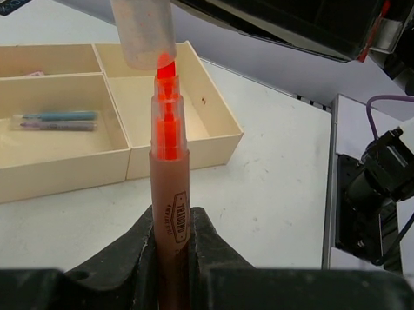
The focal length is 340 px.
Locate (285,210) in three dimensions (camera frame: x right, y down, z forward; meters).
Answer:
(0.118, 0.085, 0.523)

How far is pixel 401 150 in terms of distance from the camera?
1.506 feet

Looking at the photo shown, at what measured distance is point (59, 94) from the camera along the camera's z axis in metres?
0.490

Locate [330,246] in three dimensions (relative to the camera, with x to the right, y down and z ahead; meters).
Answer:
(0.181, 0.134, 0.500)

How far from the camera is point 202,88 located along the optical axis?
1.910ft

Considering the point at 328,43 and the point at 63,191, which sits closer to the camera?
the point at 328,43

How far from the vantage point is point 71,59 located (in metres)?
0.535

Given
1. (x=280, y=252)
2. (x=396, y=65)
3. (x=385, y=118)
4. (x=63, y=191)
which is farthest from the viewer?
(x=385, y=118)

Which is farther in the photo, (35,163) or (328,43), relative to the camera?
(35,163)

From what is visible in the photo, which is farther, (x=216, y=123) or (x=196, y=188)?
(x=216, y=123)

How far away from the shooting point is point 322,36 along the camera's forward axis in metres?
0.098

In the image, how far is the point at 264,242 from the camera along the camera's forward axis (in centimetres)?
47.5

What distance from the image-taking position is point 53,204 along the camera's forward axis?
421 mm

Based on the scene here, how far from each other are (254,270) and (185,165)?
60 millimetres

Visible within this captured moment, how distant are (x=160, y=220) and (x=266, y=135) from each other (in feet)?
1.781

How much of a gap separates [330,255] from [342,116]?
0.341 metres

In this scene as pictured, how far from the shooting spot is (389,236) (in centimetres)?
54.7

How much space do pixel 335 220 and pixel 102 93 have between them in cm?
40.5

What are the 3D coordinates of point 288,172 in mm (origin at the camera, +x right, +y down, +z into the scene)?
(135, 30, 578)

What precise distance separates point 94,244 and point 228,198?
8.04 inches

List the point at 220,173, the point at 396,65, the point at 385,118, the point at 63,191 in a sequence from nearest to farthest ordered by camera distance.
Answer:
the point at 396,65 < the point at 63,191 < the point at 220,173 < the point at 385,118

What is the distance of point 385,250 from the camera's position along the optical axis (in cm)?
52.5

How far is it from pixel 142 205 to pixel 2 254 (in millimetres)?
176
